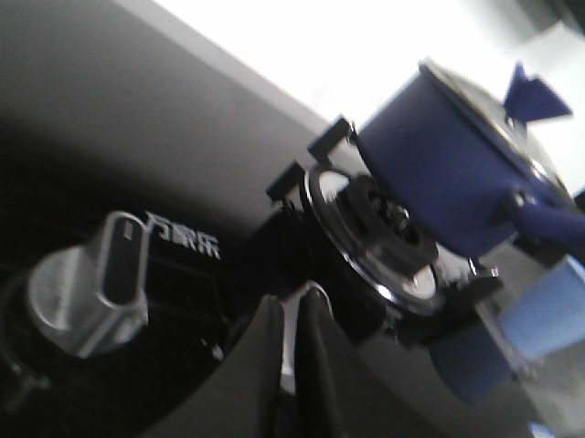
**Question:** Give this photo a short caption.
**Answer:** Tilted close-up of cookware on a gas stove

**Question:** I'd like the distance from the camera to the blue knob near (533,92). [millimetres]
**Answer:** Roughly 337 millimetres.

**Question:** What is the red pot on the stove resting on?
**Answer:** The pot is blue, not red, and it is resting over a burner on the stove.

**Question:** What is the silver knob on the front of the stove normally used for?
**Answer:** It is turned to light a burner and adjust its flame.

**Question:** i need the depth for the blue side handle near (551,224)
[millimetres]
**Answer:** Roughly 282 millimetres.

